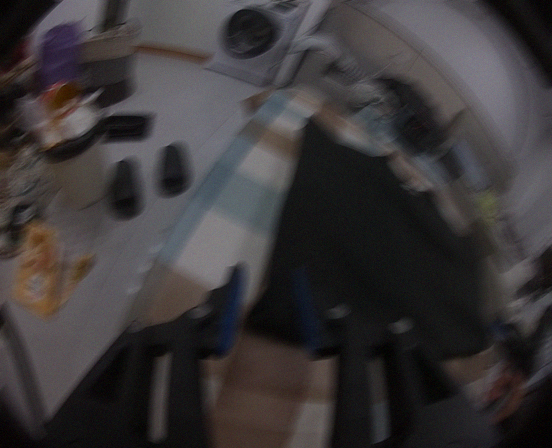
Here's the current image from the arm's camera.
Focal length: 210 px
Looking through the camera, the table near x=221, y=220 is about 214 mm away.
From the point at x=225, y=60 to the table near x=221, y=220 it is 2138 mm.
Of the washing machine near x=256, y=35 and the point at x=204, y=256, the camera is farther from the washing machine near x=256, y=35.
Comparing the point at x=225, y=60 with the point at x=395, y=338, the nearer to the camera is the point at x=395, y=338.
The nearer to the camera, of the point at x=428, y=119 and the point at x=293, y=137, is the point at x=293, y=137.
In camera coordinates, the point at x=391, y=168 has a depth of 411 mm.
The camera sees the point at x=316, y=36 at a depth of 1232 mm.
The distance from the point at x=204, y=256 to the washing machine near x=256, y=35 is 2073 mm.
